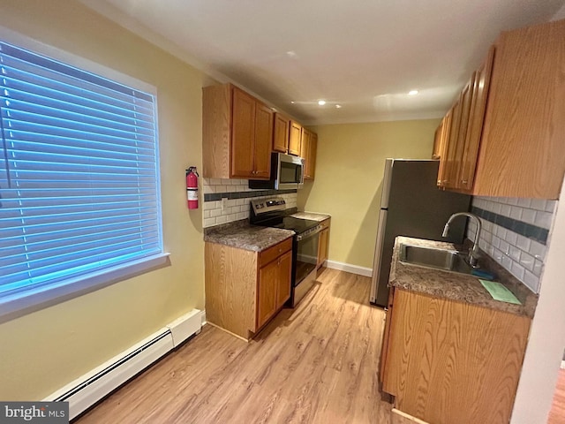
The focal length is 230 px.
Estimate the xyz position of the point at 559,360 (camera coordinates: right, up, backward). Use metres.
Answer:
(1.34, -0.72, -1.12)

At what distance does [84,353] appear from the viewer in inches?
56.6

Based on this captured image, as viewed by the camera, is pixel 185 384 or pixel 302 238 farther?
pixel 302 238

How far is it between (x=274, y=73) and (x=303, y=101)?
0.81m

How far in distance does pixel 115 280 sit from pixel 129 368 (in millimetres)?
642

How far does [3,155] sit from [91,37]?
2.61ft

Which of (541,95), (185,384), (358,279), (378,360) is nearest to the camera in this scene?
(541,95)

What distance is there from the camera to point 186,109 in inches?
75.6

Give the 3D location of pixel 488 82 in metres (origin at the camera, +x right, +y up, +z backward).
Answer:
(1.01, 0.63, -1.13)

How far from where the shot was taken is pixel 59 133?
4.11ft

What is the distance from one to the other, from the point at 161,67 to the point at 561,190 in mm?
2441

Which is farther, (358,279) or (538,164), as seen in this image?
(358,279)

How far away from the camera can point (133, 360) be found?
64.7 inches

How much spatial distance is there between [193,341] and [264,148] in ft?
6.47

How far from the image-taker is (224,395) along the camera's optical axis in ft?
5.24

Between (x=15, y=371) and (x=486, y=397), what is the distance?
98.6 inches

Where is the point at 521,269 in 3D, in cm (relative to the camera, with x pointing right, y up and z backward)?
(132, -32, -128)

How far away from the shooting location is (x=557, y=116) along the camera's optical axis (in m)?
1.03

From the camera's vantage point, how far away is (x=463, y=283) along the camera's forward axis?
1.37 metres

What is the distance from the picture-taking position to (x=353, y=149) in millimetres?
3586

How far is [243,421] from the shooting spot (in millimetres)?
1427

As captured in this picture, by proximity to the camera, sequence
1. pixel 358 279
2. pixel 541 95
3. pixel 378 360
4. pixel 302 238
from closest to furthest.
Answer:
pixel 541 95
pixel 378 360
pixel 302 238
pixel 358 279

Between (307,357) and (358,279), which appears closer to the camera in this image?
(307,357)
